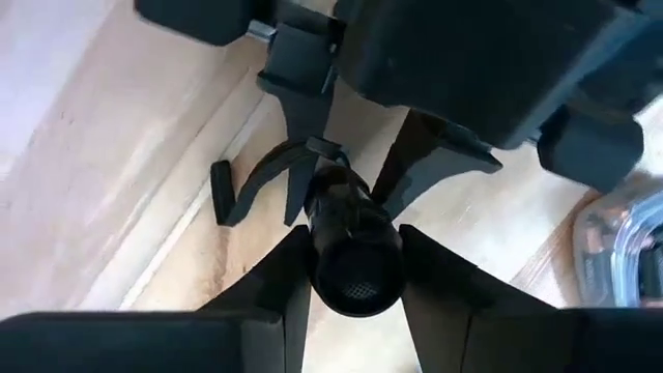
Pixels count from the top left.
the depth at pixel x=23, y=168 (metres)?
0.183 metres

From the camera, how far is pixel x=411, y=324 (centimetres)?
9.1 centimetres

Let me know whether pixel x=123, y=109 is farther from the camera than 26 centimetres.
nope

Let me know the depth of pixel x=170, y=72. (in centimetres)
17.9 centimetres

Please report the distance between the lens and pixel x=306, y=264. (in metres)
0.087 metres

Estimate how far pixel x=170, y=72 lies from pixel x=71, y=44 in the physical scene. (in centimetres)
5.0 centimetres

